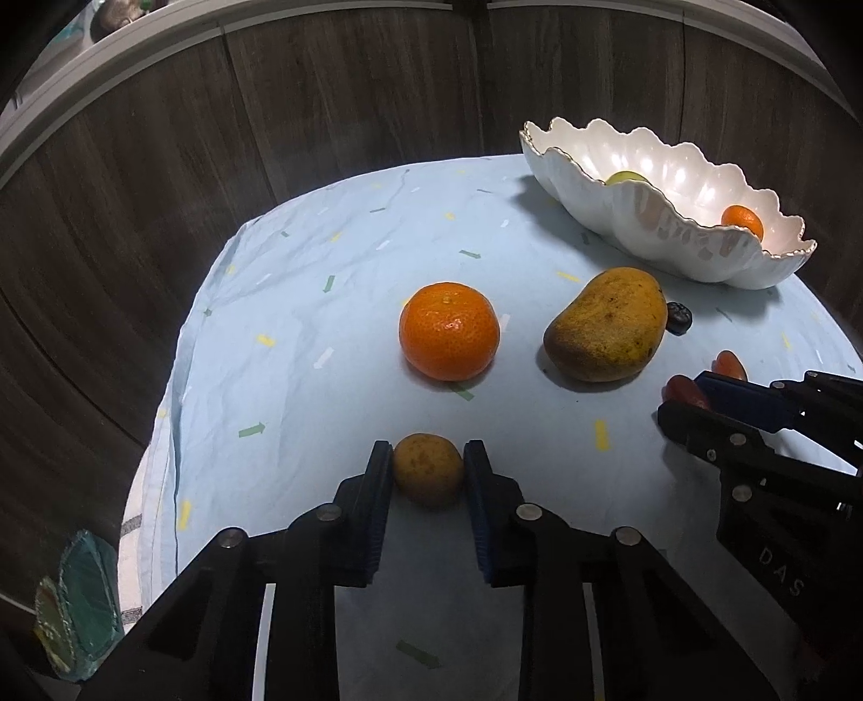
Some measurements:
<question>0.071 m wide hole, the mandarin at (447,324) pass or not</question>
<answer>yes</answer>
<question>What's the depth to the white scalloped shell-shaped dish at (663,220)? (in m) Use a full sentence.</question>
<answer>Looking through the camera, the white scalloped shell-shaped dish at (663,220) is about 0.133 m away.</answer>
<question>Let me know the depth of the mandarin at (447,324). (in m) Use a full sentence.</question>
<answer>The estimated depth of the mandarin at (447,324) from the camera is 0.132 m.</answer>
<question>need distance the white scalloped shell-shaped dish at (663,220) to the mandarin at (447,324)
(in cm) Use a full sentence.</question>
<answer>The straight-line distance between the white scalloped shell-shaped dish at (663,220) and the mandarin at (447,324) is 13.5 cm.</answer>
